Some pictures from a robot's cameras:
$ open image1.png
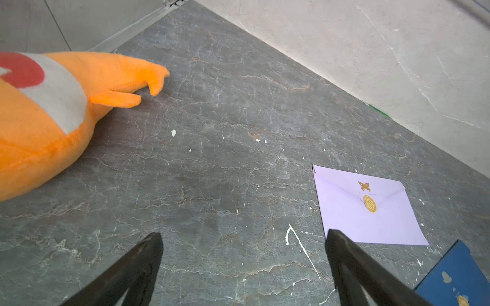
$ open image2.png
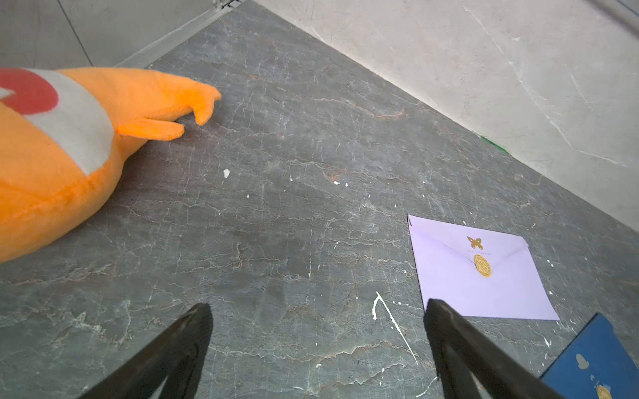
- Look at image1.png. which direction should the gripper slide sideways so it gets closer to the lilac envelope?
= right
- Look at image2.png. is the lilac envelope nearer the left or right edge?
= right
